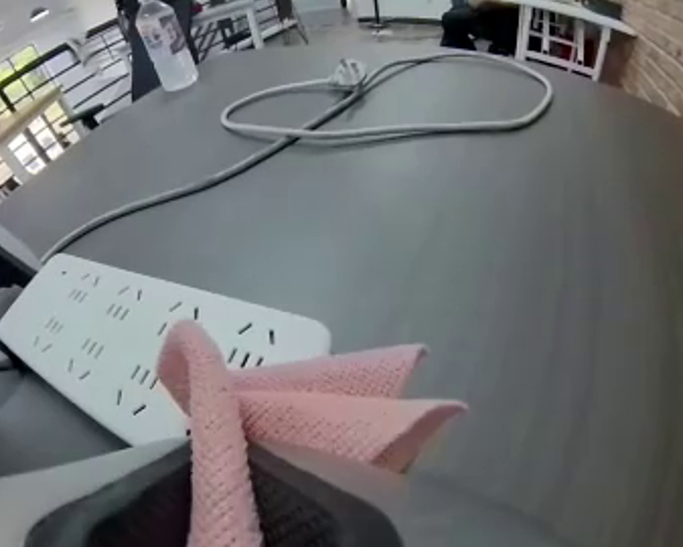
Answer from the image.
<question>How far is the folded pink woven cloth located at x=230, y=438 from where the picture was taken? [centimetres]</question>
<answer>7.9 centimetres.</answer>
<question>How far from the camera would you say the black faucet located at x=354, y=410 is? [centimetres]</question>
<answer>No black faucet in view.</answer>
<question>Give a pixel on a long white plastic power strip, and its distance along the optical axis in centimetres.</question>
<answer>x=146, y=337, 12.7 centimetres</answer>
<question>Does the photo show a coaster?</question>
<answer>No.</answer>
